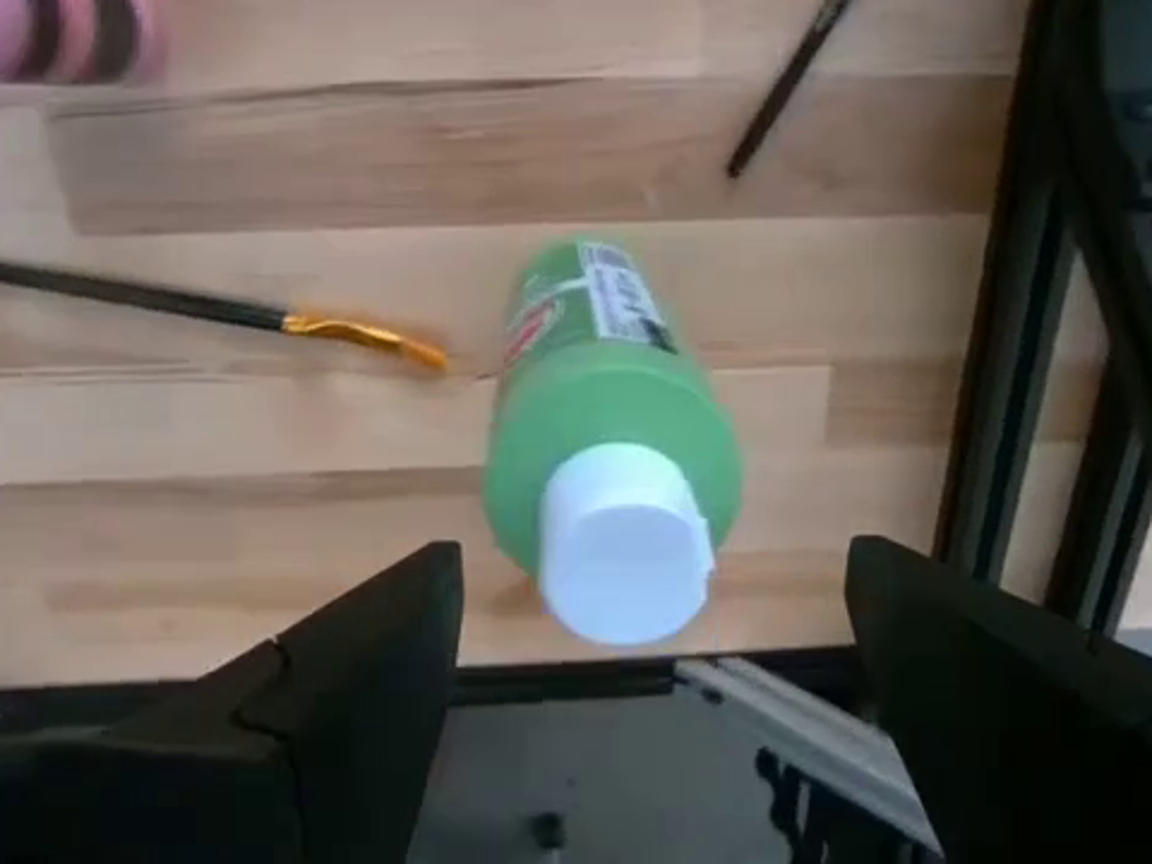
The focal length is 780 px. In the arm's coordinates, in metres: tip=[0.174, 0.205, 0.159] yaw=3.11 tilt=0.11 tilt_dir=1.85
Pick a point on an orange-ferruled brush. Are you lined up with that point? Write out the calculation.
Orange-ferruled brush: at (354, 330)
Spot straight below the gripper: (662, 524)
Gap right in the picture ≈ -0.086 m
Gap up in the picture ≈ -0.021 m (as if seen from straight overhead; perspective puts the point's pixel above the landing spot)
Picture right, in the arm's axes = (cos(yaw), sin(yaw)) = (cos(3.11), sin(3.11)) = (-1.000, 0.032)
Picture up, in the arm's axes = (-sin(yaw), cos(yaw)) = (-0.032, -1.000)
Move = gap right × picture right + gap up × picture up = -0.086 × (-1.000, 0.032) + (-0.021) × (-0.032, -1.000) = (0.087, 0.018) m
Target = tip + move = (0.174, 0.205) + (0.087, 0.018) = (0.261, 0.223) m
Length of the move = √(0.087² + 0.018²) = 0.089 m
Lined up (within 0.02 m)? 0.089 ≥ 0.02, so no
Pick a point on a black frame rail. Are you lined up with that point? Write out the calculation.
Black frame rail: at (1014, 332)
Spot straight below the gripper: (662, 524)
Gap right in the picture ≈ 0.132 m
Gap up in the picture ≈ -0.019 m (as if seen from straight overhead; perspective puts the point's pixel above the landing spot)
Picture right, in the arm's axes = (cos(yaw), sin(yaw)) = (cos(3.11), sin(3.11)) = (-1.000, 0.032)
Picture up, in the arm's axes = (-sin(yaw), cos(yaw)) = (-0.032, -1.000)
Move = gap right × picture right + gap up × picture up = 0.132 × (-1.000, 0.032) + (-0.019) × (-0.032, -1.000) = (-0.131, 0.023) m
Target = tip + move = (0.174, 0.205) + (-0.131, 0.023) = (0.043, 0.228) m
Length of the move = √((-0.131)² + 0.023²) = 0.133 m
Lined up (within 0.02 m)? 0.133 ≥ 0.02, so no
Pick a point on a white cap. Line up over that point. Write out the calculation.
White cap: at (625, 550)
Spot straight below the gripper: (662, 524)
Gap right in the picture ≈ -0.005 m
Gap up in the picture ≈ -0.004 m
Picture right, in the arm's axes = (cos(yaw), sin(yaw)) = (cos(3.11), sin(3.11)) = (-1.000, 0.032)
Picture up, in the arm's axes = (-sin(yaw), cos(yaw)) = (-0.032, -1.000)
Move = gap right × picture right + gap up × picture up = -0.005 × (-1.000, 0.032) + (-0.004) × (-0.032, -1.000) = (0.005, 0.004) m
Target = tip + move = (0.174, 0.205) + (0.005, 0.004) = (0.179, 0.209) m
Length of the move = √(0.005² + 0.004²) = 0.006 m
Lined up before moving (within 0.02 m)? 0.006 < 0.02, so yes
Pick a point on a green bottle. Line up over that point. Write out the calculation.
Green bottle: at (594, 411)
Spot straight below the gripper: (662, 524)
Gap right in the picture ≈ -0.009 m
Gap up in the picture ≈ 0.008 m
Picture right, in the arm's axes = (cos(yaw), sin(yaw)) = (cos(3.11), sin(3.11)) = (-1.000, 0.032)
Picture up, in the arm's axes = (-sin(yaw), cos(yaw)) = (-0.032, -1.000)
Move = gap right × picture right + gap up × picture up = -0.009 × (-1.000, 0.032) + 0.008 × (-0.032, -1.000) = (0.009, -0.008) m
Target = tip + move = (0.174, 0.205) + (0.009, -0.008) = (0.183, 0.197) m
Length of the move = √(0.009² + (-0.008)²) = 0.012 m
Lined up before moving (within 0.02 m)? 0.012 < 0.02, so yes
